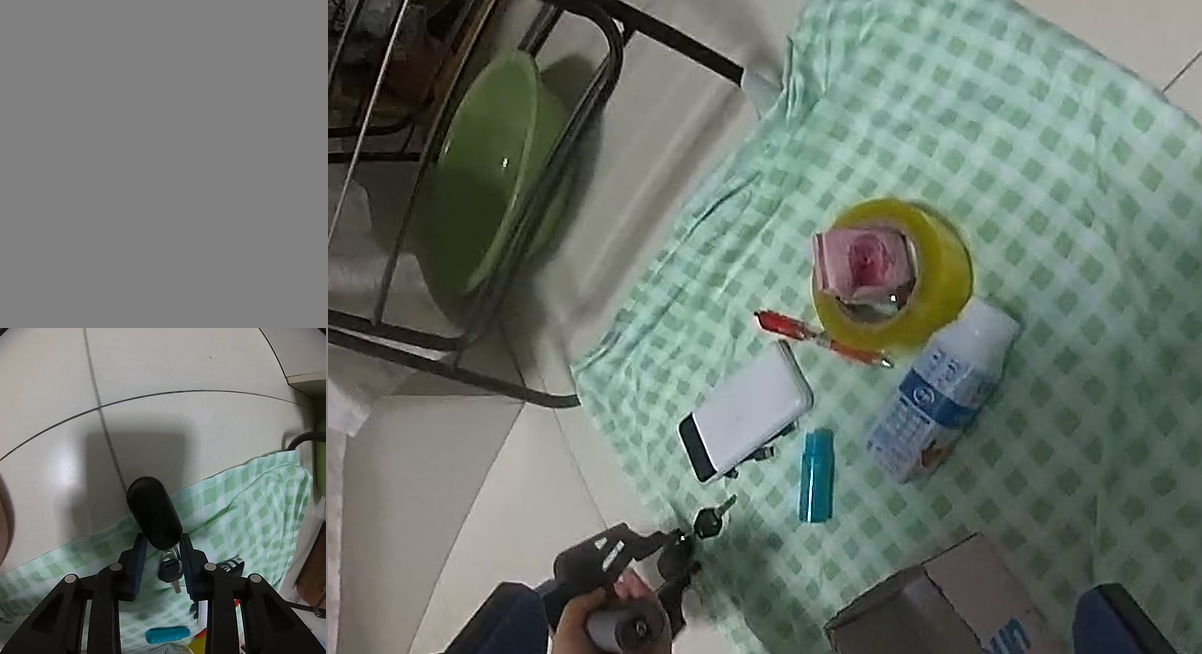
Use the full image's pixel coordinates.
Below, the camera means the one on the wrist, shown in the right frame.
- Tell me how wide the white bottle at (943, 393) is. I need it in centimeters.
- 5.3 cm, roughly.
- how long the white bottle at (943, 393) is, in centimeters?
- Best guess, 12.9 cm.
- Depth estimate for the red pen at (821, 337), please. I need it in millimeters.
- Close to 488 mm.
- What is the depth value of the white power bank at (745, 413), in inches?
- About 20.8 in from the camera.
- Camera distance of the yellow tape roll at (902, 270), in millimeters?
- Looks like 418 mm.
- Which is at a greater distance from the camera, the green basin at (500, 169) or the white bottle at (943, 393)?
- The green basin is farther.
